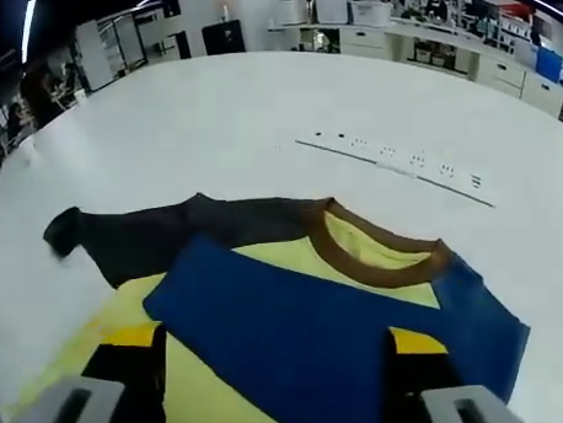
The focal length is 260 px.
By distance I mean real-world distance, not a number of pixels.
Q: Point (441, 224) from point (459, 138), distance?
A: approx. 21.4 cm
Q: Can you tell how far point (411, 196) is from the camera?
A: approx. 26.6 cm
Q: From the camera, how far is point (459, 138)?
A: approx. 34.2 cm
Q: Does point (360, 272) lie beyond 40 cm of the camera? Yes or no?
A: no
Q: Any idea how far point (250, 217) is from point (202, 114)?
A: approx. 33.8 cm
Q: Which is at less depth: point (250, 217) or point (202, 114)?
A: point (250, 217)
